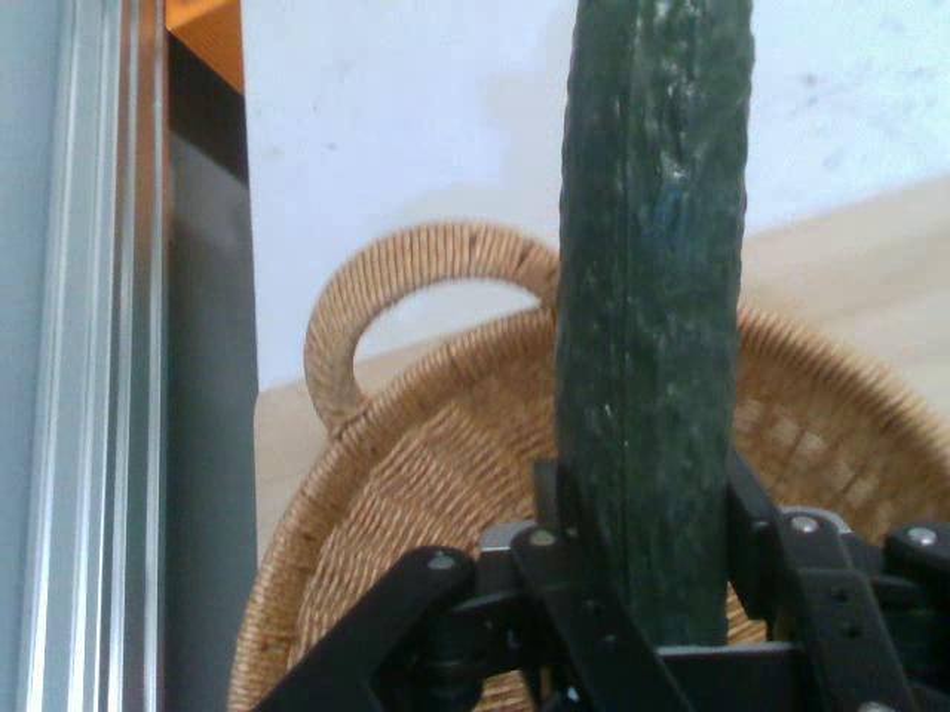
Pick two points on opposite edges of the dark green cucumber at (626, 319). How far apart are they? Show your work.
True size ≈ 3.1 cm
Opposite edges: (556, 316), (736, 324)
Size in pixels = √((736 - 556)² + (324 - 316)²) = 180 px
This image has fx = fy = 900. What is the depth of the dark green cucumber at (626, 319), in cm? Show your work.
Depth = focal length × true size / size in pixels = 900 × 3.1 / 180 = 15.5 cm
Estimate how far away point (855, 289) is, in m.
0.354
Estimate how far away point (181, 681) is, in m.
0.485
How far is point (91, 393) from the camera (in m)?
0.488
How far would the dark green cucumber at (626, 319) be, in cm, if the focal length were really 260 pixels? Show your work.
Depth = focal length × true size / size in pixels = 260 × 3.1 / 180 = 4.5 cm
